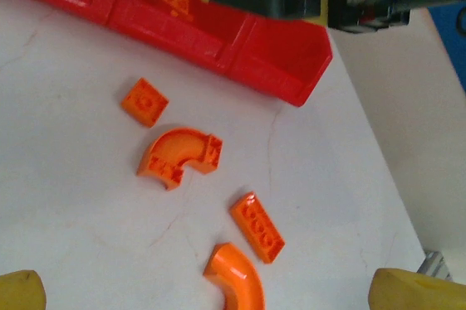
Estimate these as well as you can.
**Of the right or left border of the picture, which does the orange brick located at (144, 103) sit away from?
(1) left (2) right**
2

**If your gaze crosses the photo side to side and lands on the orange brick located at (144, 103) later than the orange arch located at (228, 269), which edge is it heading toward, right or left?
(1) left (2) right**
1

